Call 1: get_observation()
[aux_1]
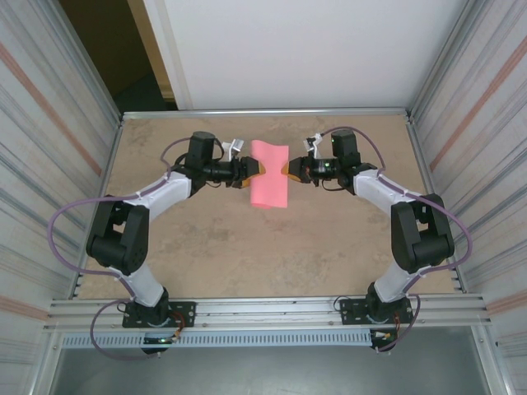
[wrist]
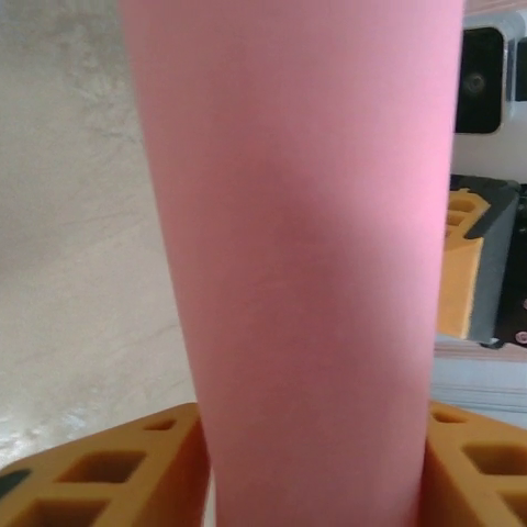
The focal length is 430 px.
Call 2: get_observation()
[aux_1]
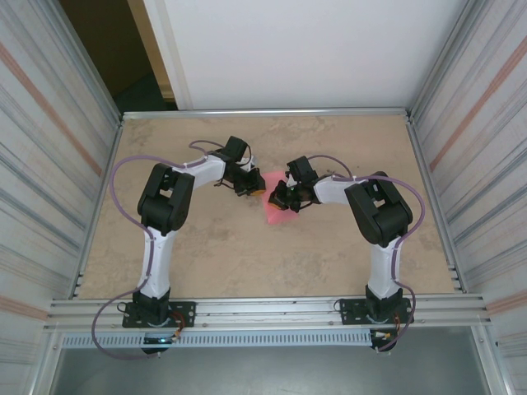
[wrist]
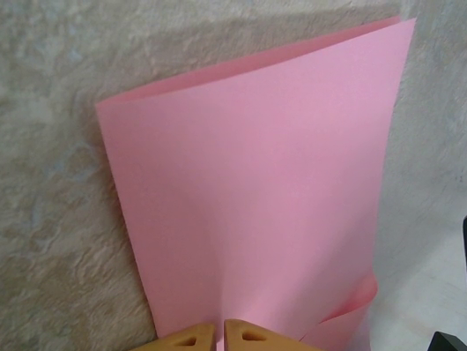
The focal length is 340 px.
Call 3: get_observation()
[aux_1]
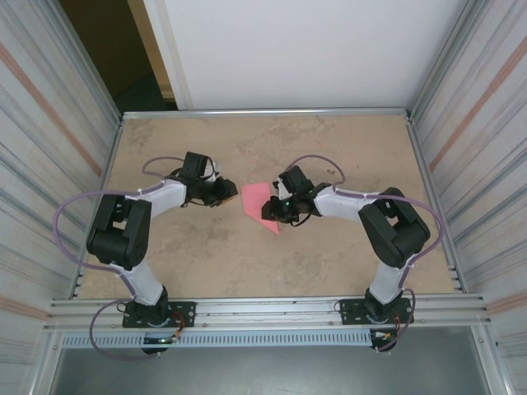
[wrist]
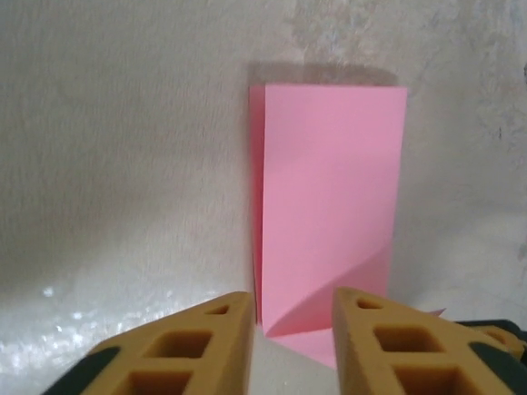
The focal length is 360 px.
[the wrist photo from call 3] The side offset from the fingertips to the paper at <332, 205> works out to 1.9 cm right.
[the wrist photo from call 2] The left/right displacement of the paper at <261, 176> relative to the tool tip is 1.1 cm right.
